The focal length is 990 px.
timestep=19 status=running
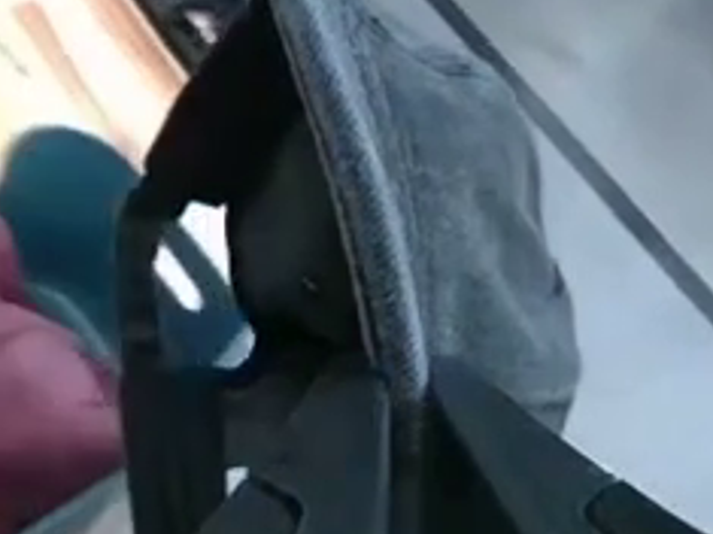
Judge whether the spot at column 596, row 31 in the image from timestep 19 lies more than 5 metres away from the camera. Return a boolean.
False
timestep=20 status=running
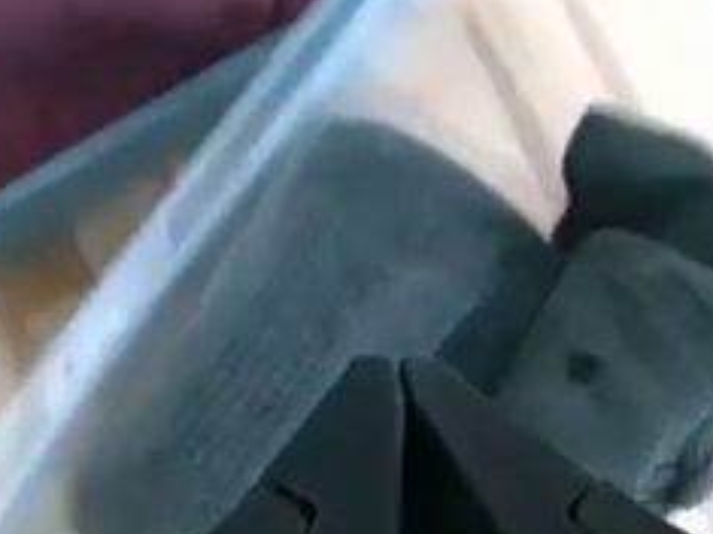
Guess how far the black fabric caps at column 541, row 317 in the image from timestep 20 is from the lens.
Somewhere near 0.3 metres.
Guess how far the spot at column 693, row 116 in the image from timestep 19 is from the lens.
The depth is 2.6 metres.
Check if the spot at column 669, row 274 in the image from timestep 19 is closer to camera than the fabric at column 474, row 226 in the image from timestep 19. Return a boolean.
False
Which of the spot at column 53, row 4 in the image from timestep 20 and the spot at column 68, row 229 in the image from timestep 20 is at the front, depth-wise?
Looks like the spot at column 53, row 4 in the image from timestep 20.
